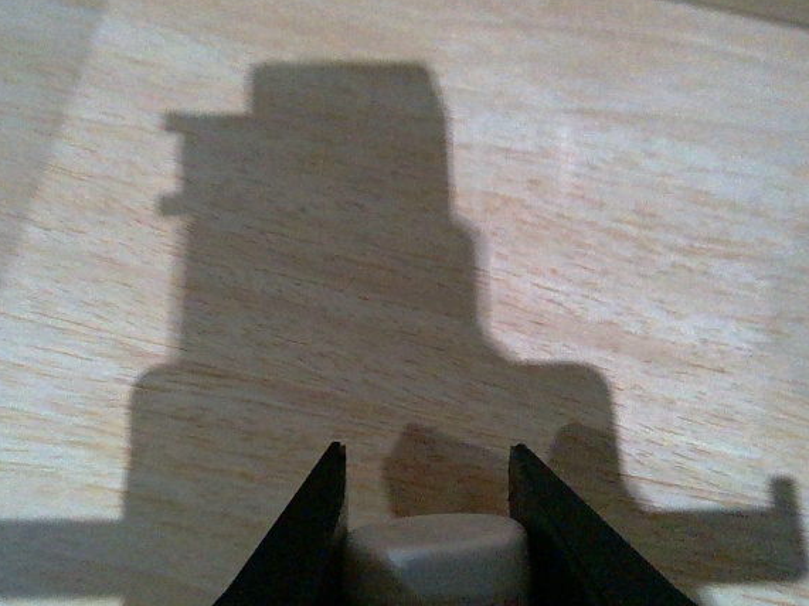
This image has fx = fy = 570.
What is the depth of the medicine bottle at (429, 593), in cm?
8.3
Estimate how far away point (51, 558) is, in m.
0.110
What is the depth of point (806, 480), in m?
0.118
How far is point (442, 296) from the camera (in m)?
0.123
